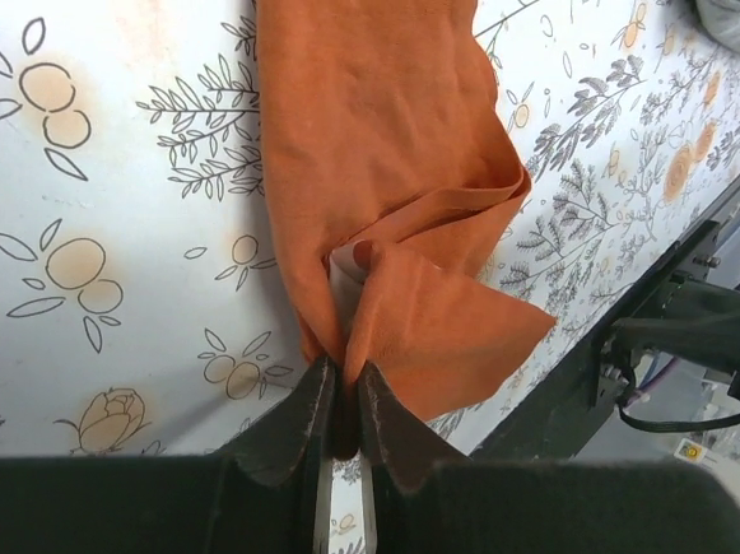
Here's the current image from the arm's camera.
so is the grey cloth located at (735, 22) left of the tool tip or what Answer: nope
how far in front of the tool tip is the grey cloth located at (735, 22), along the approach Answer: 0.20 m
